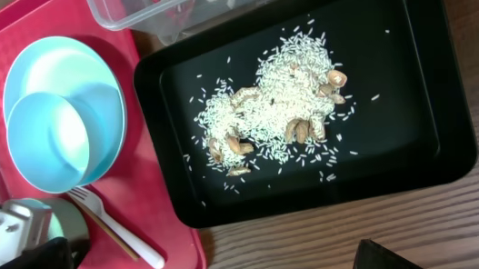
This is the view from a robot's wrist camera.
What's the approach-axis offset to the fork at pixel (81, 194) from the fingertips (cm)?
25.5 cm
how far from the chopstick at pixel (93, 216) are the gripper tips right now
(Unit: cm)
34.5 cm
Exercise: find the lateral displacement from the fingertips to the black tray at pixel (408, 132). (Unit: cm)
18.0 cm right
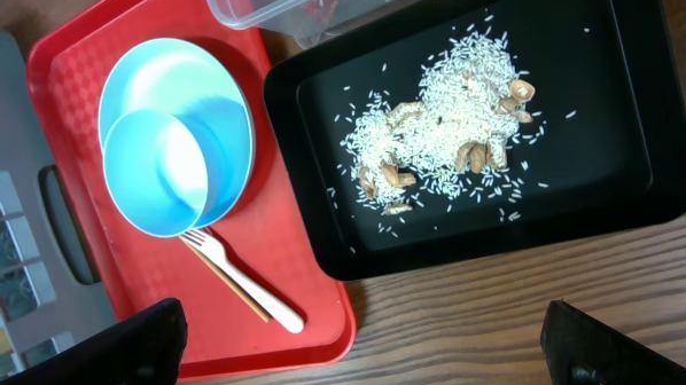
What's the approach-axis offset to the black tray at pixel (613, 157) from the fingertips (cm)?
18.1 cm
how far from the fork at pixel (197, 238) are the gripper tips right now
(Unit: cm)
34.2 cm
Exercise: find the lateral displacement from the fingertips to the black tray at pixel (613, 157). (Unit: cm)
18.0 cm right
